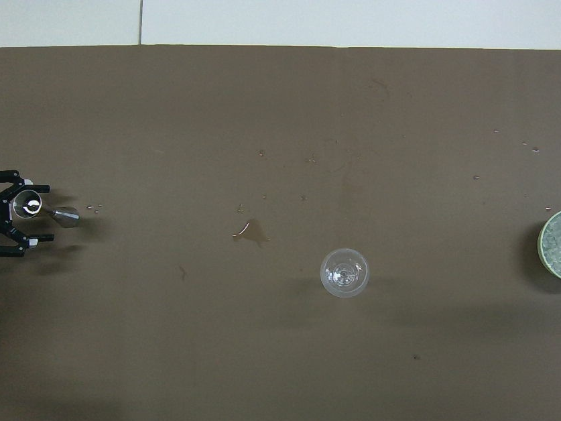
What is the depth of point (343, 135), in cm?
88.0
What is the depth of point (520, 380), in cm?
83.1
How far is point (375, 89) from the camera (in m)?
0.889
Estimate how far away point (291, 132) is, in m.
0.882
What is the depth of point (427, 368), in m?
0.835
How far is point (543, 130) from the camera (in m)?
0.880
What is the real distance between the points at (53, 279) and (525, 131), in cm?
93.0
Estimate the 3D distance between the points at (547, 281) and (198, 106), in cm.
73.7
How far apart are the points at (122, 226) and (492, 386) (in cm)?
73.9
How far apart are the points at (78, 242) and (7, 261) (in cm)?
13.4
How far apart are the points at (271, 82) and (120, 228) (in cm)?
39.6
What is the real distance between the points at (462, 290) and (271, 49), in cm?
58.8
